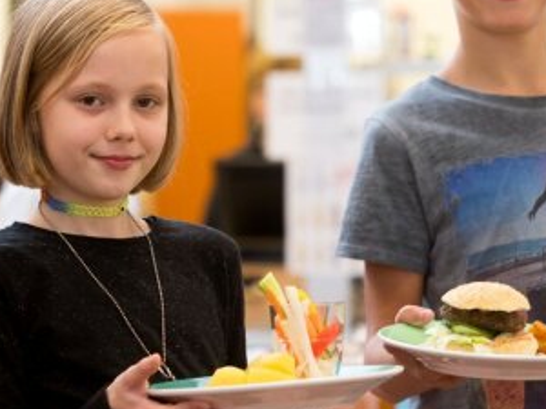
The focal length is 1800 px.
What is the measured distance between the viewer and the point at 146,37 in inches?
67.4

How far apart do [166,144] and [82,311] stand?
0.22 meters

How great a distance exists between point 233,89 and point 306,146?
2333mm

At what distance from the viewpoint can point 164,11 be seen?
27.5ft

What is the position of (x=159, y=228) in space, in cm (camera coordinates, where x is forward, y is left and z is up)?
(180, 11, -2)

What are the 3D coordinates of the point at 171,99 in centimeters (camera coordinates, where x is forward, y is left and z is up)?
(178, 10, 10)

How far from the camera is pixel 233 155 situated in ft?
20.9

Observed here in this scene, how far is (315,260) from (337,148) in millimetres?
379

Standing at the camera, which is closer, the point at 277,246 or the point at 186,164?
the point at 277,246

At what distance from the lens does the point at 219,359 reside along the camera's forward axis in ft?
5.81

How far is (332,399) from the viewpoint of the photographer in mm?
1628

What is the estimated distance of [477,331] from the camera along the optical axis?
1.77 meters

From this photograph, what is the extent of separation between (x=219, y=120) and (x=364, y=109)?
213cm

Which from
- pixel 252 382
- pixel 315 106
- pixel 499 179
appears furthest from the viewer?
pixel 315 106

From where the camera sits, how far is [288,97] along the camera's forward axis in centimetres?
592

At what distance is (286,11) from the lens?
588cm

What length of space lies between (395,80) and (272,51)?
71 cm

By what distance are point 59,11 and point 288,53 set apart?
421cm

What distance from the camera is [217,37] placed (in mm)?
8382

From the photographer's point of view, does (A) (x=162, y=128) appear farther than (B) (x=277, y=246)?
No

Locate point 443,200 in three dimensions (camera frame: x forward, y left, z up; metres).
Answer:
(1.93, -0.18, 0.00)

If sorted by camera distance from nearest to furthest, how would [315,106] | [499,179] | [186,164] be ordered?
1. [499,179]
2. [315,106]
3. [186,164]
